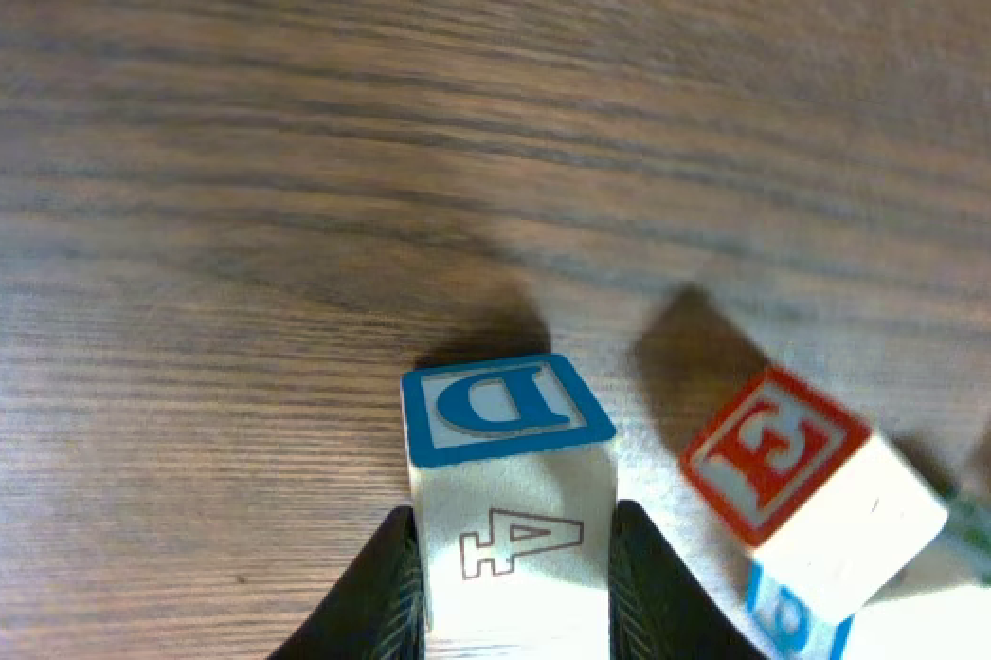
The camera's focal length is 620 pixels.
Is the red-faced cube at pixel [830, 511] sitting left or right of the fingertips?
Right
